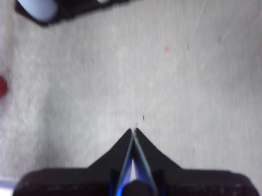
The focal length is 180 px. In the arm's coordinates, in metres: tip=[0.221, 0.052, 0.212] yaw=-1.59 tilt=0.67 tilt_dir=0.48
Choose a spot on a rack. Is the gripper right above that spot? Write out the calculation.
Rack: pixel (78, 10)
Going straight down, the gripper lands at: (175, 134)
Error right in the image ≈ -0.197 m
Error up in the image ≈ 0.270 m
Image right, in the arm's axes = (cos(yaw), sin(yaw)) = (cos(-1.59), sin(-1.59)) = (-0.019, -1.000)
Image up, in the arm's axes = (-sin(yaw), cos(yaw)) = (1.000, -0.019)
Move = error right · image right + error up · image up = -0.197 · (-0.019, -1.000) + 0.270 · (1.000, -0.019) = (0.274, 0.192) m
Target = tip + move = (0.221, 0.052) + (0.274, 0.192) = (0.495, 0.244) m
Length of the move = √(0.274² + 0.192²) = 0.335 m
Lined up (within 0.02 m)? 0.335 ≥ 0.02, so no
